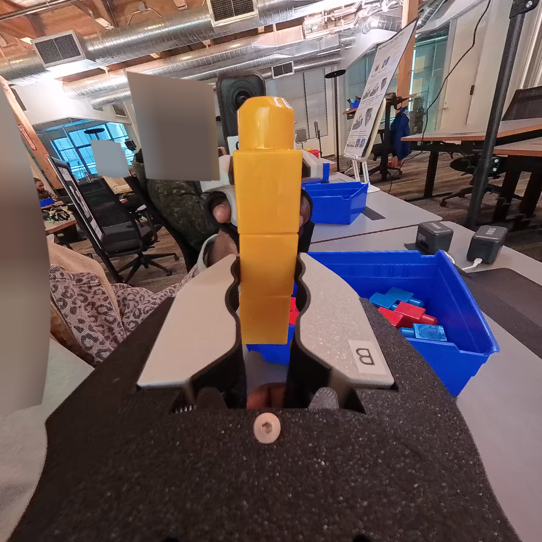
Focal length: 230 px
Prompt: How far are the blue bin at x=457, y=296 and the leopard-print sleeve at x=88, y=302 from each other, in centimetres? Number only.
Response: 49.5

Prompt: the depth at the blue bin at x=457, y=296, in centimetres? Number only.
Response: 31.1

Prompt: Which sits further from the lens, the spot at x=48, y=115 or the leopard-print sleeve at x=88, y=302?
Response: spot at x=48, y=115

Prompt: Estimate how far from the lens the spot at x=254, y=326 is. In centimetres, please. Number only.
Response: 14.0

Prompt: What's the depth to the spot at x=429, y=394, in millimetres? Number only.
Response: 61

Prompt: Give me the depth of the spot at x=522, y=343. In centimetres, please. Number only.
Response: 32.6

